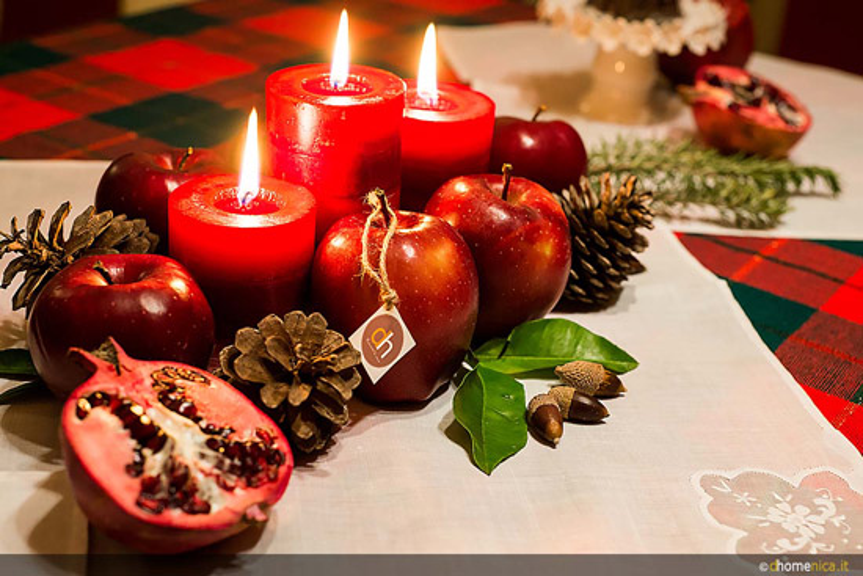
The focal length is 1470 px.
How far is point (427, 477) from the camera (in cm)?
65.5
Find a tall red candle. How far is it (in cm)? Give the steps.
Location: (441, 132)
Opposite edges: (419, 211), (433, 27)
Size in pixels = sqrt((433 - 419)**2 + (211 - 27)**2) = 185 px
Physical size ~ 9.8 cm
Depth = focal length * physical size / size in pixels = 1470 * 9.8 / 185 = 77.9 cm
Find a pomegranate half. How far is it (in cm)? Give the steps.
Location: (168, 454)
Opposite edges: (63, 407), (275, 501)
Size in pixels = sqrt((275 - 63)**2 + (501 - 407)**2) = 232 px
Physical size ~ 9.3 cm
Depth = focal length * physical size / size in pixels = 1470 * 9.3 / 232 = 58.9 cm
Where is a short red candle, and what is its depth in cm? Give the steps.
Location: (336, 135)
Opposite edges: (308, 65), (361, 209)
Size in pixels = sqrt((361 - 308)**2 + (209 - 65)**2) = 153 px
Physical size ~ 7.5 cm
Depth = focal length * physical size / size in pixels = 1470 * 7.5 / 153 = 72.1 cm
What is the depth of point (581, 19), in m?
1.124
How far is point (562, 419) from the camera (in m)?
0.703
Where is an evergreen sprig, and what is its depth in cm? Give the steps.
Location: (711, 178)
Opposite edges: (592, 159), (837, 193)
Size in pixels = sqrt((837 - 592)**2 + (193 - 159)**2) = 247 px
Physical size ~ 16.8 cm
Depth = focal length * physical size / size in pixels = 1470 * 16.8 / 247 = 100.0 cm
